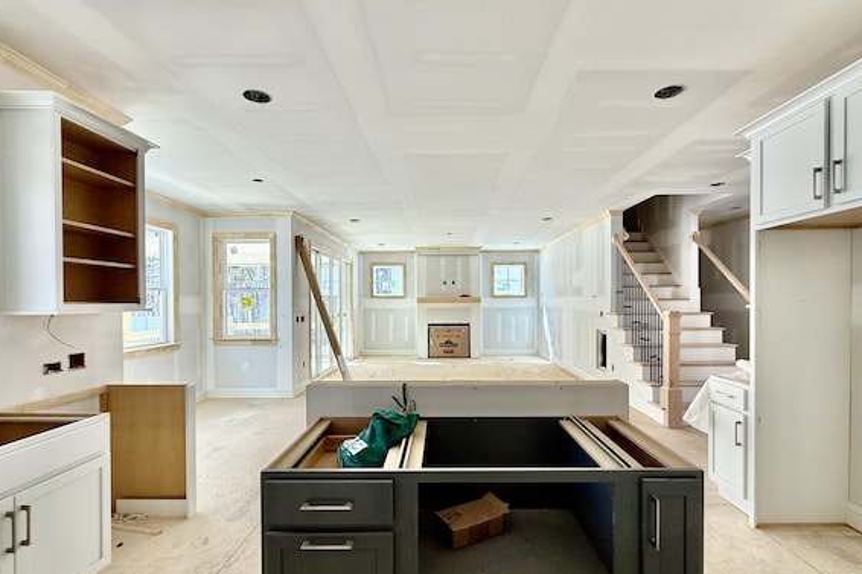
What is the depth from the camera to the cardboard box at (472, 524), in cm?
155.3
